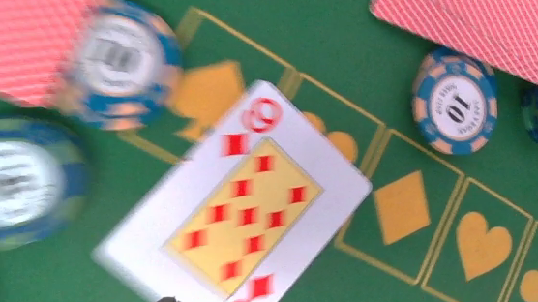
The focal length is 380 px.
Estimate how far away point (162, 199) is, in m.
0.137
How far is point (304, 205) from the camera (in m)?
0.152
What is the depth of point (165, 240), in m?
0.138
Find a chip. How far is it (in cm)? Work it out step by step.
Position in the image: (39, 166)
Edges: (39, 120), (39, 239)
Size in pixels = 239 - 120 = 119 px
Actual size ≈ 3.8 cm
Distance from the camera = focal length · actual size / size in pixels = 380 · 3.8 / 119 = 12.1 cm
